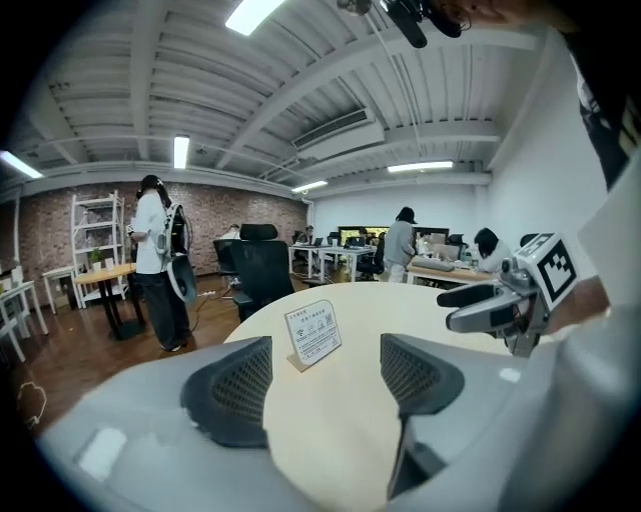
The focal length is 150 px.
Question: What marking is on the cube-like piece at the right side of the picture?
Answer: It has a black and white square marker pattern, like a fiducial tag.

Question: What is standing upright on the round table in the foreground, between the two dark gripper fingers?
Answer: a small sign on a stand

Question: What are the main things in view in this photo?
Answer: tables, office chairs, people, a shelf, ceiling lights, a sign, a gripper

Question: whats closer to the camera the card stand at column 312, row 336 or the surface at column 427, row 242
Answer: card stand at column 312, row 336

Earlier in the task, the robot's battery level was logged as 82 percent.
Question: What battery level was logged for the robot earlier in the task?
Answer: The battery level was logged as 82 percent.

